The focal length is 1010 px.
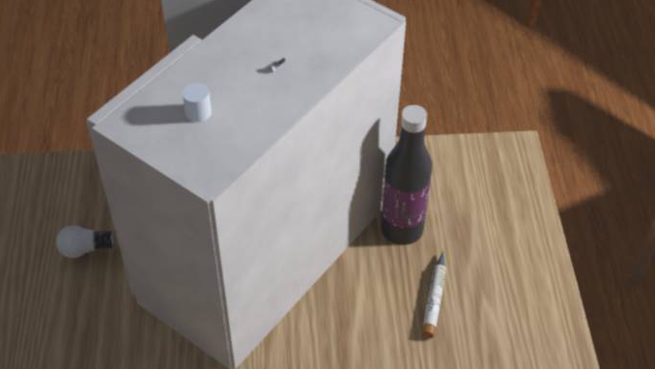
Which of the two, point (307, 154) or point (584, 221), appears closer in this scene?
point (307, 154)

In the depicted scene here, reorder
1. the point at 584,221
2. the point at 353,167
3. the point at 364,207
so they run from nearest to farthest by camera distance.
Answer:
the point at 353,167 < the point at 364,207 < the point at 584,221

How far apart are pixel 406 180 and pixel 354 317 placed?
19.2cm

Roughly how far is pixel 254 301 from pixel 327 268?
175mm

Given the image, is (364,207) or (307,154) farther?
(364,207)

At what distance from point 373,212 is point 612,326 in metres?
1.188

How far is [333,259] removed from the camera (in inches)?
53.32

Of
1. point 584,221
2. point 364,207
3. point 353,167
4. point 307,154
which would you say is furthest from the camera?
point 584,221

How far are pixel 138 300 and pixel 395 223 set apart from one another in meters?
0.349

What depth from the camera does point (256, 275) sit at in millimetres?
1170

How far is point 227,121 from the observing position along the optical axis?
3.481 feet

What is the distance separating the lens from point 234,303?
1.158 meters

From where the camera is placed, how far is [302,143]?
3.597 ft

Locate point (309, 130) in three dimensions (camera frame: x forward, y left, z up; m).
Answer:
(1.095, 0.019, 0.058)

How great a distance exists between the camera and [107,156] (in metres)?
1.075

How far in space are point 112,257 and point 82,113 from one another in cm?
149.8

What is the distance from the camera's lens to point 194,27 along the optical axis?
128.5 centimetres

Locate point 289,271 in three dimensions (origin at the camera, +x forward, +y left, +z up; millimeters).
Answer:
(1247, 47, -108)

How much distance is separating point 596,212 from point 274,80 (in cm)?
167.1

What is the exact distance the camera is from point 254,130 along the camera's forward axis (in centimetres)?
105.3

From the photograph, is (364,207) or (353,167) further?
(364,207)

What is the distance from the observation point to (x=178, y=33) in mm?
1289

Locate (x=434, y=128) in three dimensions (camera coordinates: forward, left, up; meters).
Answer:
(2.756, -0.292, 0.152)
